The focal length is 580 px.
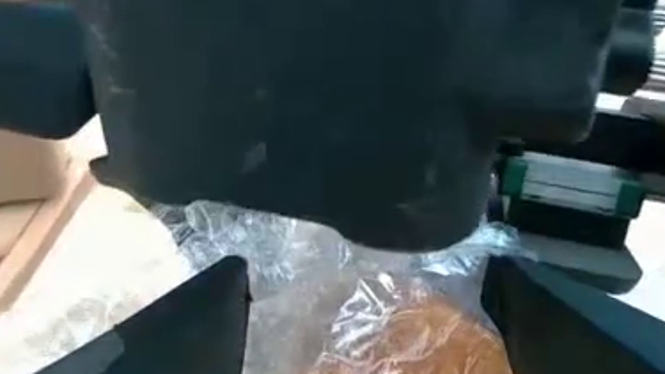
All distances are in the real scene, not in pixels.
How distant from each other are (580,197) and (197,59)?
0.082 meters

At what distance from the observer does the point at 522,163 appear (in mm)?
112

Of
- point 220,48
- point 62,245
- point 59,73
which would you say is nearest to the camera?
point 220,48

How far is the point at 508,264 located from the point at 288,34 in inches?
2.46

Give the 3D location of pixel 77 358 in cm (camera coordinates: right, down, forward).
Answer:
(-2.9, 2.0, 6.5)

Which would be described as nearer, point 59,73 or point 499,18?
point 499,18

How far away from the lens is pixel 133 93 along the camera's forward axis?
69 millimetres

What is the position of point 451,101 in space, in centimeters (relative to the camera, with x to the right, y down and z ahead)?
(1.4, -1.0, 6.8)

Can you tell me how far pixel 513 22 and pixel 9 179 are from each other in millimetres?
240

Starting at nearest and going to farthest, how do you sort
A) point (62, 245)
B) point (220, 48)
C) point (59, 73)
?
point (220, 48) → point (59, 73) → point (62, 245)

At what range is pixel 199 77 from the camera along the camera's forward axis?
0.067 metres

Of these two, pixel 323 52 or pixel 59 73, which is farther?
pixel 59 73

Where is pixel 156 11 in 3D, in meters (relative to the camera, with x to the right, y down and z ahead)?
(-0.019, -0.019, 0.063)

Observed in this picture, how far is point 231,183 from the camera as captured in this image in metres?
0.074

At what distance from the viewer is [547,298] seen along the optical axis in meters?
0.088

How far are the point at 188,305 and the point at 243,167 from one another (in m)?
0.023

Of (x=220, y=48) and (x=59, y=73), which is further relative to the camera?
(x=59, y=73)

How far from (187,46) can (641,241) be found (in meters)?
0.246

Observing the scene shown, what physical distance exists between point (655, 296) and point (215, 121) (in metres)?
0.228

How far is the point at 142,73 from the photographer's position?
6.8 centimetres

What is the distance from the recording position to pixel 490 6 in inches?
2.60

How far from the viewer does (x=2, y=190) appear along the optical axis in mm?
243

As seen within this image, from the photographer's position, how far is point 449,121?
6.9 cm
